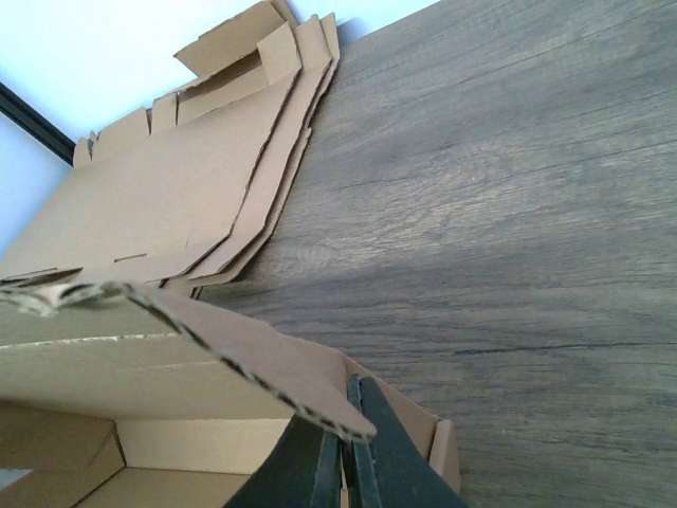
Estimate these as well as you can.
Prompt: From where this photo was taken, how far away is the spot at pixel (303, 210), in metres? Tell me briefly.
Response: The distance from the camera to the spot at pixel (303, 210) is 0.34 metres.

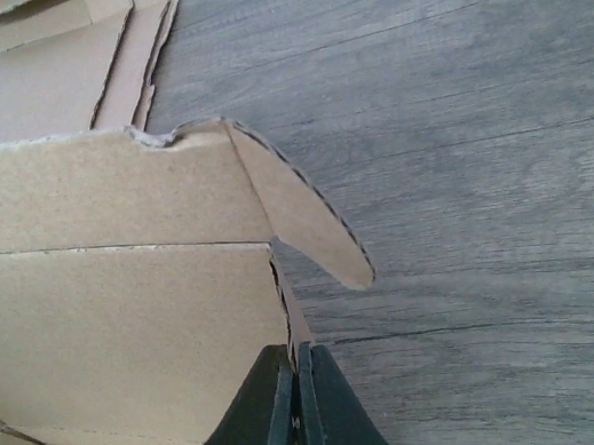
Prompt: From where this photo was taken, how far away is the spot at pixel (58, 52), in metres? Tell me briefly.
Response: The distance from the camera to the spot at pixel (58, 52) is 0.47 metres.

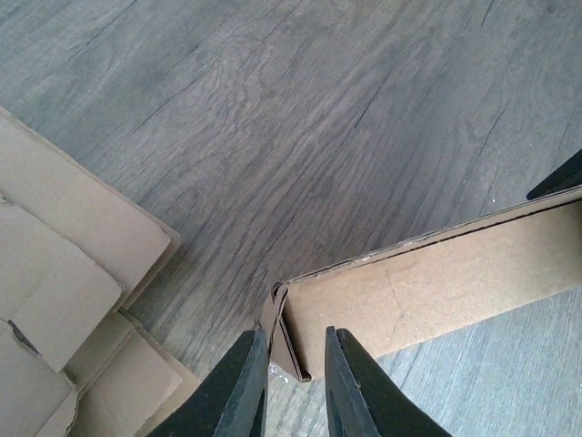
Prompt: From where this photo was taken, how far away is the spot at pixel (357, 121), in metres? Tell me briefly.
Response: The distance from the camera to the spot at pixel (357, 121) is 0.30 metres.

